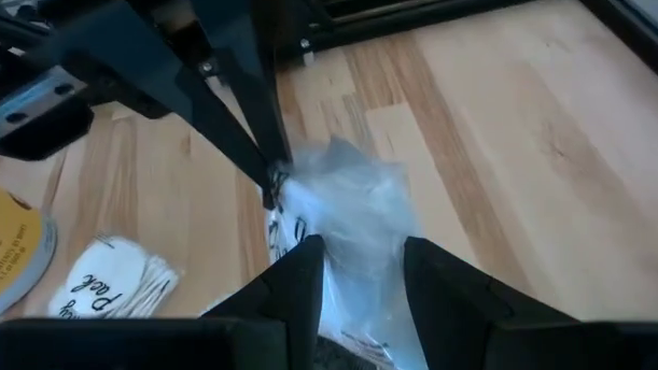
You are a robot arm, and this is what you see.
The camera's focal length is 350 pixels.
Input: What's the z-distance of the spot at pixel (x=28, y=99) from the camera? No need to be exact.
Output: Approx. 13 cm
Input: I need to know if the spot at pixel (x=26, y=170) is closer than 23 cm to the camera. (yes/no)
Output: No
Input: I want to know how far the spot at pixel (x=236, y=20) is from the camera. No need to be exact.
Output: Approx. 12 cm
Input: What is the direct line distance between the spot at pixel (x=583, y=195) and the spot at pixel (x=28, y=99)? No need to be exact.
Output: Approx. 34 cm
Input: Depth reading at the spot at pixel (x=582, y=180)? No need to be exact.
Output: Approx. 28 cm
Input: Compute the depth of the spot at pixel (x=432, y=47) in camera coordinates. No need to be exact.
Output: Approx. 38 cm
